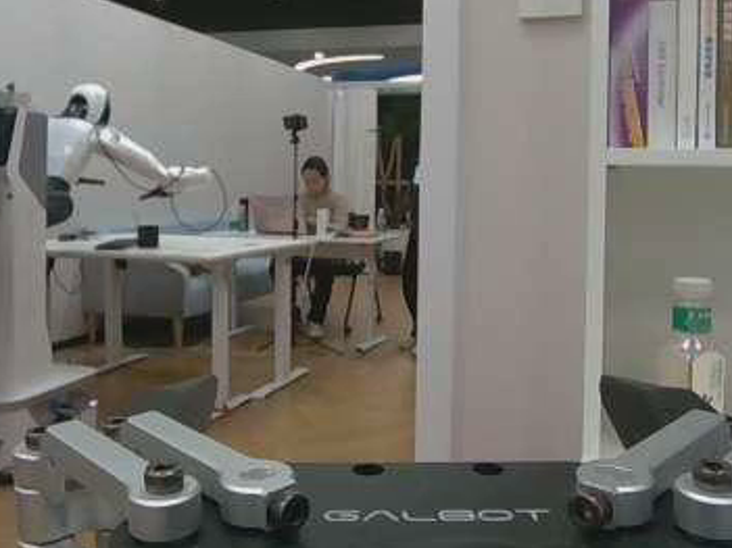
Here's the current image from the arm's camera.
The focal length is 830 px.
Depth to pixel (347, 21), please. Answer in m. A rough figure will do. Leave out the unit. 6.46
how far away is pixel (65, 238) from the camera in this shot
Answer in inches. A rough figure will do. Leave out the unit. 154
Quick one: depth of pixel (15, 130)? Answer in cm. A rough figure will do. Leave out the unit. 265
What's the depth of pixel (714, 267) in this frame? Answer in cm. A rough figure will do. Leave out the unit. 107
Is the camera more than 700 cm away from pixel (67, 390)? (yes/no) No.
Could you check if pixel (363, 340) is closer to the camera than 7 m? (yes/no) Yes.
